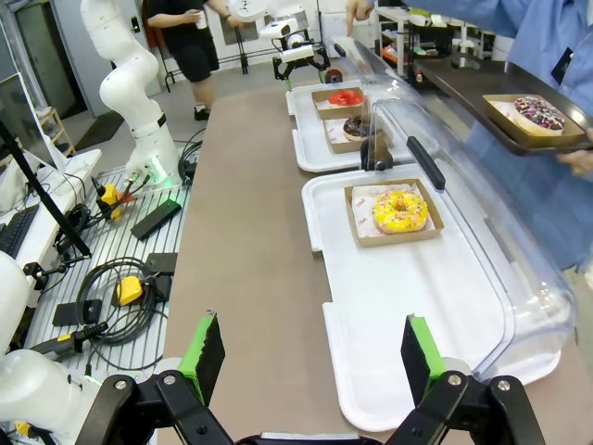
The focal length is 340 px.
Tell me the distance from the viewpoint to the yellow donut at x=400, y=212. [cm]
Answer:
52.9 centimetres.
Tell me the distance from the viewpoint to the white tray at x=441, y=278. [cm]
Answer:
46.4 centimetres.
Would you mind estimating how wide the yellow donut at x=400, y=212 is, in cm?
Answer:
9.3 centimetres.
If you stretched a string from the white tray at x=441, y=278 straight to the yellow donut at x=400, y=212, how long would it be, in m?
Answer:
0.128 metres.
